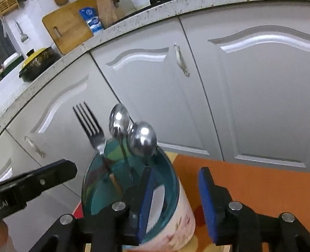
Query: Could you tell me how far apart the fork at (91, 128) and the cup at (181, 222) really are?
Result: 0.149 m
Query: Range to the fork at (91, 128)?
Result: 0.206 m
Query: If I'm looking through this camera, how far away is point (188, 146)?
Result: 0.852 m
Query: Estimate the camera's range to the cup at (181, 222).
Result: 0.167 m
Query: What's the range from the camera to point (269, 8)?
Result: 0.257 m
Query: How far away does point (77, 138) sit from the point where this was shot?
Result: 0.698 m
